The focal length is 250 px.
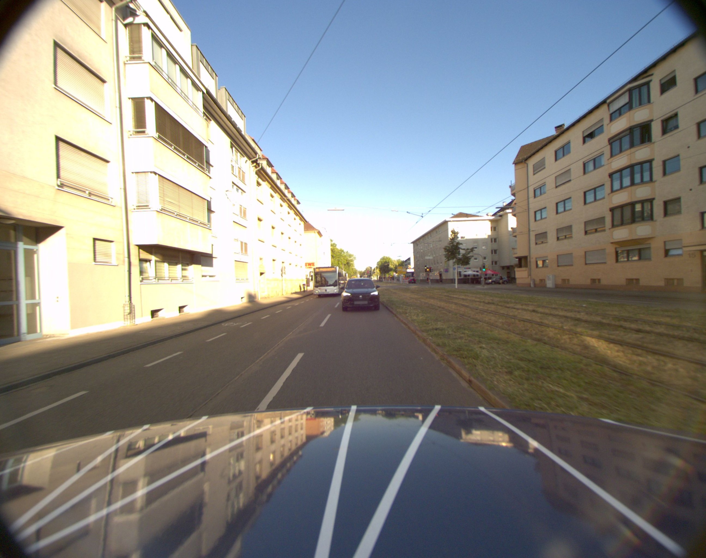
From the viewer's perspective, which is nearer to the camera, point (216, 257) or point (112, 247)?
point (112, 247)

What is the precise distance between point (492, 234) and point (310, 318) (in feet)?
196

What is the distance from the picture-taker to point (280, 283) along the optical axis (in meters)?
27.0

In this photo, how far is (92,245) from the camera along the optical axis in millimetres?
7934

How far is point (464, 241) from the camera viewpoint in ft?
188

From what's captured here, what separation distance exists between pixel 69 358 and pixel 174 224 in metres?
6.19

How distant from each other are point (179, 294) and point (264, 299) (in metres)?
10.2

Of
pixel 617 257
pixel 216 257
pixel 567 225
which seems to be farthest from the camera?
pixel 567 225

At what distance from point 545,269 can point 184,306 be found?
3415 cm

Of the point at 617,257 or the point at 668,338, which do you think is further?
the point at 617,257

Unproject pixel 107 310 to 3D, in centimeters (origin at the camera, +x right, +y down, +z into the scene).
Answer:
(-819, 96, 823)

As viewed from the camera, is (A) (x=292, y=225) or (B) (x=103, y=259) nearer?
(B) (x=103, y=259)

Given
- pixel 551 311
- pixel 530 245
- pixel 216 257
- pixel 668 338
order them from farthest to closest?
pixel 530 245 → pixel 216 257 → pixel 551 311 → pixel 668 338

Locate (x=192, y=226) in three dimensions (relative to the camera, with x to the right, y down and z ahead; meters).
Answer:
(-7.39, -2.51, 11.29)

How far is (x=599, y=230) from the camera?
70.9 feet

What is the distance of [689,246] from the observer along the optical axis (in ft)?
51.5

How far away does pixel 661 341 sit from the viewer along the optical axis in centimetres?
596

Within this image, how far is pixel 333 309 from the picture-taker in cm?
1439

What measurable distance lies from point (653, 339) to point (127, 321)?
15908 millimetres

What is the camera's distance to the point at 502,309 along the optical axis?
12333mm

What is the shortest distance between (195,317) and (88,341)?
4.49 metres

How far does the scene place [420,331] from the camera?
24.6ft

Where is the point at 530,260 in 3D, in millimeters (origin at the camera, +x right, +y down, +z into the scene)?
(21640, -2550, 30441)
